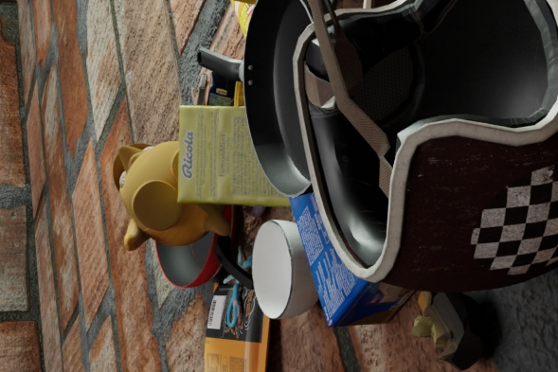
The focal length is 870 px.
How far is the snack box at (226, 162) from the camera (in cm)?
103.3
